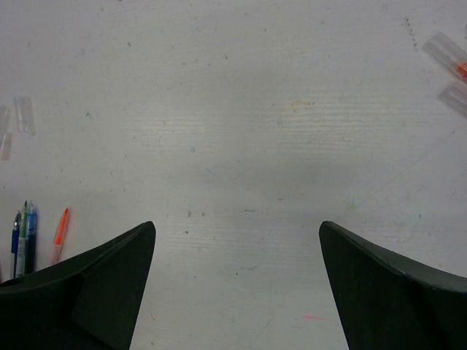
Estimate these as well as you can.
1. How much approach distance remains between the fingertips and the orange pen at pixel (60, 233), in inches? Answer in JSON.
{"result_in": 3.4}
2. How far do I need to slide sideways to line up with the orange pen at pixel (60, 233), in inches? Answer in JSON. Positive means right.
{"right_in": -8.4}
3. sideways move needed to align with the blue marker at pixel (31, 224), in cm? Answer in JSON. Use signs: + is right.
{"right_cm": -25.2}
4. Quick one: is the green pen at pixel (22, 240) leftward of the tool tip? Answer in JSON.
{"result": true}
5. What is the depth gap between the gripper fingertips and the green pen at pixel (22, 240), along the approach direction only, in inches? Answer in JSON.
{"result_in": 3.3}
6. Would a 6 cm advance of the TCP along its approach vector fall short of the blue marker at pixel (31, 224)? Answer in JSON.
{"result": true}
